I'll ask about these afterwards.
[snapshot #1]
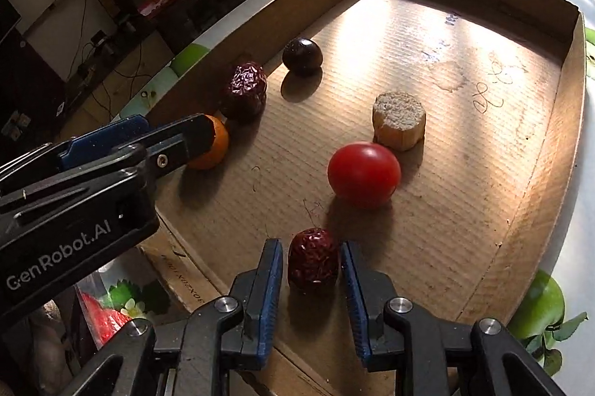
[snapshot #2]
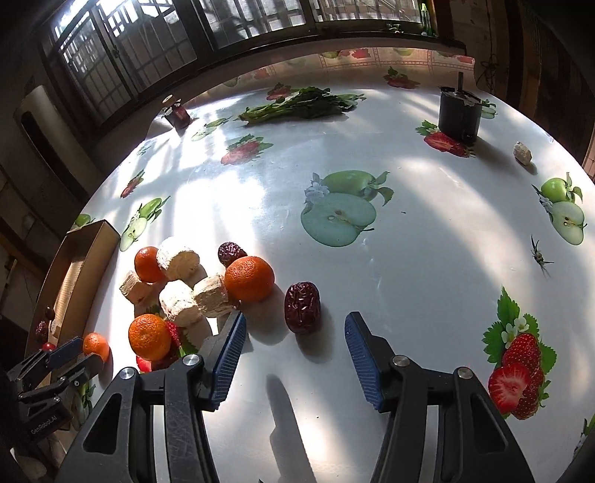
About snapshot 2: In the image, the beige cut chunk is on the left.
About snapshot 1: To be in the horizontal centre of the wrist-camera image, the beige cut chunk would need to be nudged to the left.
